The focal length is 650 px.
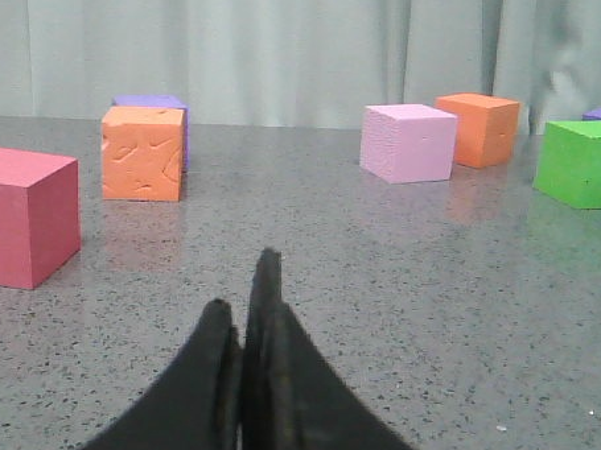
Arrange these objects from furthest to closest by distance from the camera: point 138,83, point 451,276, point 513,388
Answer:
point 138,83 > point 451,276 > point 513,388

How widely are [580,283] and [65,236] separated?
0.316 m

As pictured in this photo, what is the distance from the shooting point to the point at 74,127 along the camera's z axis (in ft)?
2.347

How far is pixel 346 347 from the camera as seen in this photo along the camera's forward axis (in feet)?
1.060

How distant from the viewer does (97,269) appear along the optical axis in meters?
0.382

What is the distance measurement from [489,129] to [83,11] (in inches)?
18.14

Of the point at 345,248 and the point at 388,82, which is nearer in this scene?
the point at 345,248

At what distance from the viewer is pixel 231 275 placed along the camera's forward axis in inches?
15.36

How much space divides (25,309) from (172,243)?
0.380 feet

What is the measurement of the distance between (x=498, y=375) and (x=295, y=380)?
0.247m

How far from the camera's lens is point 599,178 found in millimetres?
549

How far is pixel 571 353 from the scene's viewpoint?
33.6cm

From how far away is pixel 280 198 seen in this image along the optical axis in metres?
0.531

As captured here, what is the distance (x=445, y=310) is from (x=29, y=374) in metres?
0.218

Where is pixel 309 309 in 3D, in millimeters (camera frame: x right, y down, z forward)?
(5, 46, 357)

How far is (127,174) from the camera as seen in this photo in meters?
0.492

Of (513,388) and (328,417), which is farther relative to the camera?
(513,388)

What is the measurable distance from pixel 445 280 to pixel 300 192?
181 millimetres

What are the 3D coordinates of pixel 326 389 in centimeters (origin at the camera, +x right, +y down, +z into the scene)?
(0.3, 2.2, 8.8)

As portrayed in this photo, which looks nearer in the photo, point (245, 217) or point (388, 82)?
point (245, 217)

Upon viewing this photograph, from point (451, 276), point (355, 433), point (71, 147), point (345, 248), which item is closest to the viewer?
point (355, 433)

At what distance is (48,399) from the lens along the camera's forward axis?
10.54 inches

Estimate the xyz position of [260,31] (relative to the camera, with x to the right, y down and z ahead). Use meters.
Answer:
(-0.046, -0.226, 0.747)
